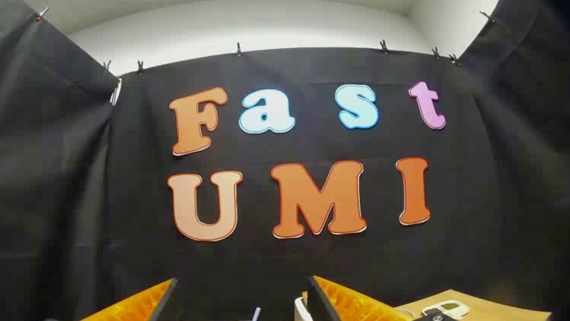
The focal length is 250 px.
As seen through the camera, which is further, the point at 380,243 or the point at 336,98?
the point at 336,98

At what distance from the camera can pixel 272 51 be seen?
1162mm

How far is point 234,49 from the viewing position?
1285mm

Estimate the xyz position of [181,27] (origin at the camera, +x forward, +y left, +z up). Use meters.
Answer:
(1.384, 0.651, 1.064)

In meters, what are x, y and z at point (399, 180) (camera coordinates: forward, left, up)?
(0.935, -0.465, -0.084)

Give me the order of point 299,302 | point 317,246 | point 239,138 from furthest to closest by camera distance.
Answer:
point 239,138 > point 317,246 > point 299,302

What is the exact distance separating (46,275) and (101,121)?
77.7 cm

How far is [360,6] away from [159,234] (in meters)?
2.391

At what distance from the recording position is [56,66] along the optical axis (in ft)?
1.944

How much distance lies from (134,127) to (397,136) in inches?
45.32

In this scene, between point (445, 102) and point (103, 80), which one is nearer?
point (103, 80)

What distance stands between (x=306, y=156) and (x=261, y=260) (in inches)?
18.32

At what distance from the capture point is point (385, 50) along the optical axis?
123.0 cm

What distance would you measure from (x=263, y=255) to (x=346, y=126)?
657 millimetres

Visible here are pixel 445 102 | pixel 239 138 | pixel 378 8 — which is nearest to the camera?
pixel 239 138

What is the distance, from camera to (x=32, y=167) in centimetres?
47.4

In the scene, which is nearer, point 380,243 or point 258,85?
point 380,243

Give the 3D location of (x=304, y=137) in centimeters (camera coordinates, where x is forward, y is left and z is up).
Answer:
(97.6, -7.9, 10.1)

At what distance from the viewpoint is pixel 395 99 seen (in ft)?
3.563

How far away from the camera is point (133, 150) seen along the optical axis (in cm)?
92.2

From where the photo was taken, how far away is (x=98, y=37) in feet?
4.389

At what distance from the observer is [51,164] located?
56.4 cm

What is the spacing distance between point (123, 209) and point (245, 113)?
0.678 metres
